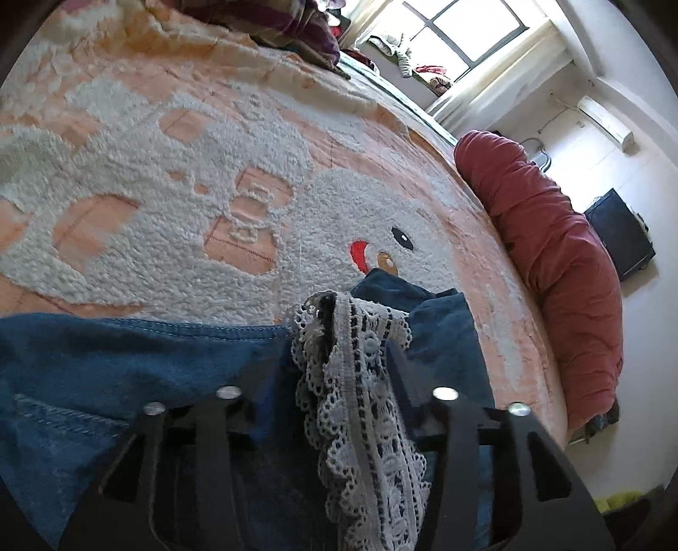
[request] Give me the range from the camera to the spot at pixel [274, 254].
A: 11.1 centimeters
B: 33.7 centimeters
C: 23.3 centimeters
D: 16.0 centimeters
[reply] D
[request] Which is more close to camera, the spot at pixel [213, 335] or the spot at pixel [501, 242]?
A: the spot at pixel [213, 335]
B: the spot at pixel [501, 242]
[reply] A
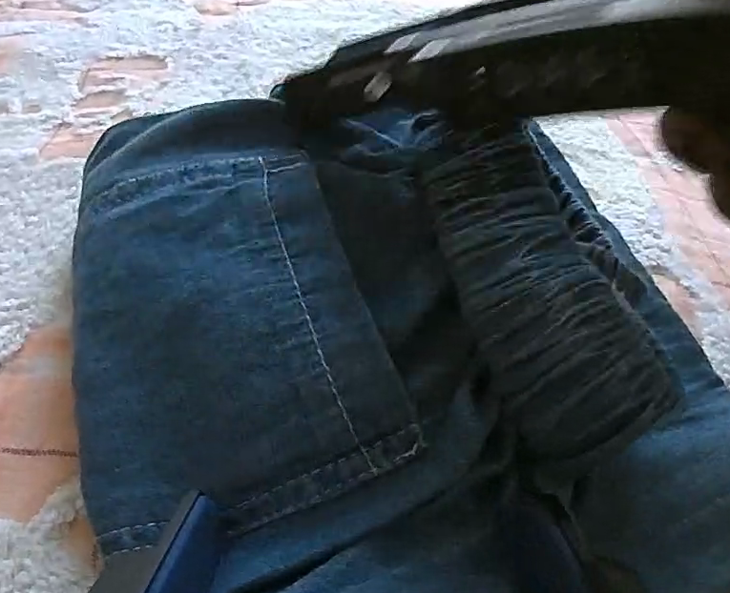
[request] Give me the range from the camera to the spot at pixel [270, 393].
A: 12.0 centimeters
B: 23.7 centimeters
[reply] A
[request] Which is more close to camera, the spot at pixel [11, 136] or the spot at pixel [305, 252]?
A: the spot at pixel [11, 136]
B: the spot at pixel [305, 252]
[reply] B
